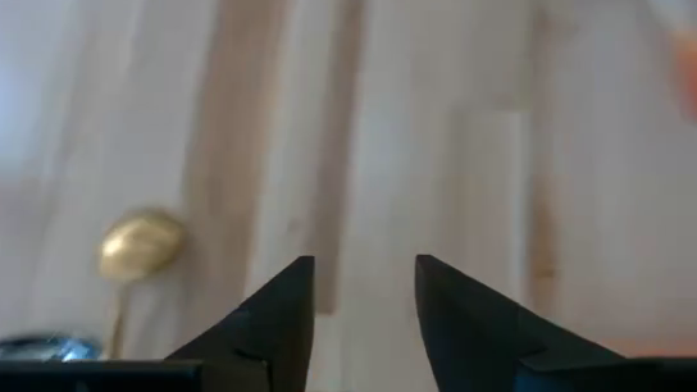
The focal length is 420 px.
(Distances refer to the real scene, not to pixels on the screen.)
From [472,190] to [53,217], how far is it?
0.709 feet

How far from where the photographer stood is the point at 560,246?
203mm

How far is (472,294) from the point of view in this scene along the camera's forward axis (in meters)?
0.081

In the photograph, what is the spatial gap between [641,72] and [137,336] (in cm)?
29.0

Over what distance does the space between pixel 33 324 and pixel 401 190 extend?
0.194m

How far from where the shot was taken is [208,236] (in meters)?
0.205

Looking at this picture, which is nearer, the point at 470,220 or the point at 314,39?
the point at 470,220

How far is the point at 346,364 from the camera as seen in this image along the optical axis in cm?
19.1

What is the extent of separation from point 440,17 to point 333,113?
0.269 feet

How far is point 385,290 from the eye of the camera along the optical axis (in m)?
0.199

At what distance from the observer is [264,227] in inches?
8.12

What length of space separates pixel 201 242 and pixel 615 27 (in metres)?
0.248

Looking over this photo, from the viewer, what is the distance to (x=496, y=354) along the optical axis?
6.6 cm

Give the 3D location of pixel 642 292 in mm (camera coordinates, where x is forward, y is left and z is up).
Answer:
(198, -138, -45)

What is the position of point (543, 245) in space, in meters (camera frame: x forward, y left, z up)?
(0.203, -0.094, -0.024)

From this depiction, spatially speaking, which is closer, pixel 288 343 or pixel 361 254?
pixel 288 343

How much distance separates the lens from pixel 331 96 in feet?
0.732

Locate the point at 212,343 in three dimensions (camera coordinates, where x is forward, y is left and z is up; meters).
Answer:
(0.060, 0.020, -0.022)

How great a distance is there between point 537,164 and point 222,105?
16.7 centimetres

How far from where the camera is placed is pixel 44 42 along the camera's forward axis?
23.3 cm

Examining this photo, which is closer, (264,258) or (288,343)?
(288,343)
